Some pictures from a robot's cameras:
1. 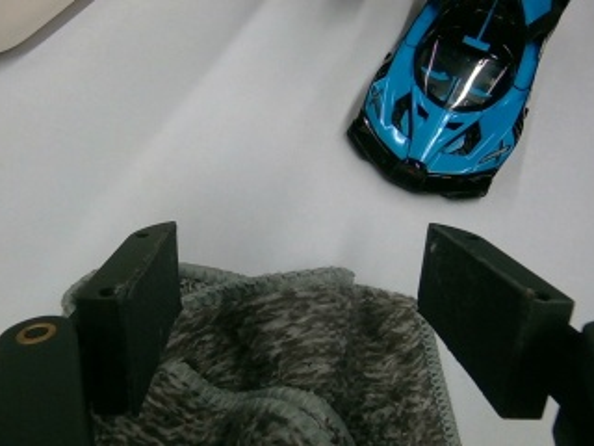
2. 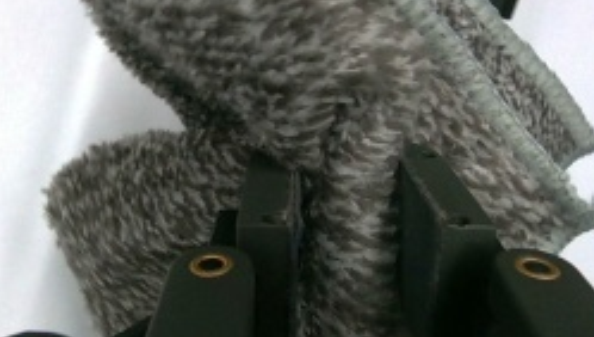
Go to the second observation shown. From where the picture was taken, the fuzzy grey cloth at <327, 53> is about 8.8 cm away.
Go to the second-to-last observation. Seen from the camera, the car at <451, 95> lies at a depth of 18.4 cm.
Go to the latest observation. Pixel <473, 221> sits 7.6 cm from the camera.
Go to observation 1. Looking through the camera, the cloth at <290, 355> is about 10.9 cm away.
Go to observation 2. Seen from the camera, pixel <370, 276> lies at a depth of 9.4 cm.
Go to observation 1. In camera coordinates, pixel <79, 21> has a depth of 21.6 cm.
